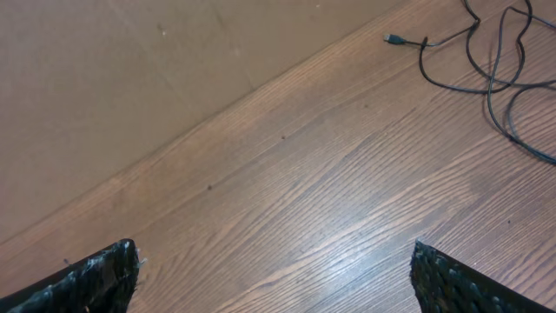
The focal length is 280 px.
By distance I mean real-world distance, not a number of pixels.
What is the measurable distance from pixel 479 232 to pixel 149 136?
2.118 feet

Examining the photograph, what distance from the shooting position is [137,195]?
615 millimetres

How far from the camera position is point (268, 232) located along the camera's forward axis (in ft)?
1.66

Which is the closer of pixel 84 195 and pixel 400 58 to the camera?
pixel 400 58

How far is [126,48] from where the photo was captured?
47.1cm

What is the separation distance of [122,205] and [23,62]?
0.32 metres

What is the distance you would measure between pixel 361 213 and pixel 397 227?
2.34 inches

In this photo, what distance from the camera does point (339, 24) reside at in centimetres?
64.7

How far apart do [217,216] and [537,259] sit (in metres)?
0.51

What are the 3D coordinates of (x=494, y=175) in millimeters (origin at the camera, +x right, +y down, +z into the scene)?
(352, 30, 456)

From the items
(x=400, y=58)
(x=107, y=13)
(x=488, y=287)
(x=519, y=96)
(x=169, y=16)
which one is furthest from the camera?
(x=400, y=58)

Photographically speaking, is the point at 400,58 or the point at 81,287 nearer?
the point at 81,287

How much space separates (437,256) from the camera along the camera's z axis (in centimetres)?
8.2

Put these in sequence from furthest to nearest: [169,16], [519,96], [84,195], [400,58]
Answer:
[84,195]
[400,58]
[519,96]
[169,16]

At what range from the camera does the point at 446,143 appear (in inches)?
19.73

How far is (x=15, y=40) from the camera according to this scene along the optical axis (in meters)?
0.40

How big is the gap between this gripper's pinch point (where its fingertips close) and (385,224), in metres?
0.42

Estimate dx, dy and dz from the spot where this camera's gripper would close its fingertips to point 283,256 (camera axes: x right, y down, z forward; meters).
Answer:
(0.009, 0.135, 0.385)

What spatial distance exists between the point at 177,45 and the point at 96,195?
39.5cm

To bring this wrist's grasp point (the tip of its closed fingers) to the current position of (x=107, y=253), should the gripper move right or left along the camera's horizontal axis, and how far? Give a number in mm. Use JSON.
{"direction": "left", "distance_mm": 49}

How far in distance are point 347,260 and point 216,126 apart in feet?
1.30

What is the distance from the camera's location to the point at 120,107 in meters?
0.54

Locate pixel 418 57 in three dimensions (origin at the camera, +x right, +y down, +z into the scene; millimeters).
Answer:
(297, -212, 599)

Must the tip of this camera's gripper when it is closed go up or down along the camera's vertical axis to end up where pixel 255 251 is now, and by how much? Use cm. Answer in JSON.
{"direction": "down", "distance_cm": 13.2}

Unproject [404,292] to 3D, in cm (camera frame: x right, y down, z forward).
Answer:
(18.5, 20.0, 41.4)

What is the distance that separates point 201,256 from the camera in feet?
1.69
